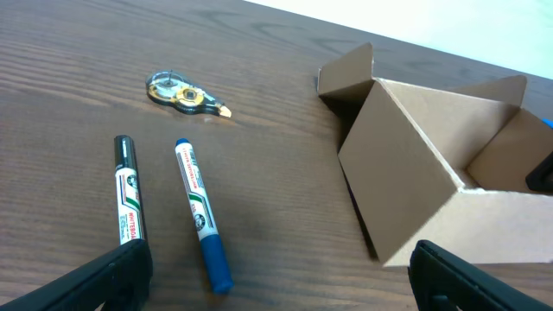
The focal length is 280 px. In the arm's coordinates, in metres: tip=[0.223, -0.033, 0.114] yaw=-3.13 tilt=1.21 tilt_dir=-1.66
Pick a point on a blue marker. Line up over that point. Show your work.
Blue marker: at (204, 220)
Where the gripper would land: below the picture
Error right in the picture ≈ -0.027 m
Error up in the picture ≈ 0.068 m
Picture right, in the arm's axes = (cos(yaw), sin(yaw)) = (cos(-3.13), sin(-3.13)) = (-1.000, -0.012)
Picture up, in the arm's axes = (-sin(yaw), cos(yaw)) = (0.012, -1.000)
Move = error right × picture right + error up × picture up = -0.027 × (-1.000, -0.012) + 0.068 × (0.012, -1.000) = (0.028, -0.068) m
Target = tip + move = (0.223, -0.033) + (0.028, -0.068) = (0.251, -0.101) m
Distance to move = √(0.028² + (-0.068)²) = 0.074 m
Already lined up (within 0.02 m)? 0.074 ≥ 0.02, so no
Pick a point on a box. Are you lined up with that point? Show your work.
Box: at (421, 158)
Where the gripper would land: below the picture
Error right in the picture ≈ 0.109 m
Error up in the picture ≈ 0.091 m
Picture right, in the arm's axes = (cos(yaw), sin(yaw)) = (cos(-3.13), sin(-3.13)) = (-1.000, -0.012)
Picture up, in the arm's axes = (-sin(yaw), cos(yaw)) = (0.012, -1.000)
Move = error right × picture right + error up × picture up = 0.109 × (-1.000, -0.012) + 0.091 × (0.012, -1.000) = (-0.108, -0.092) m
Target = tip + move = (0.223, -0.033) + (-0.108, -0.092) = (0.115, -0.125) m
Distance to move = √((-0.108)² + (-0.092)²) = 0.142 m
Lined up (within 0.02 m)? 0.142 ≥ 0.02, so no
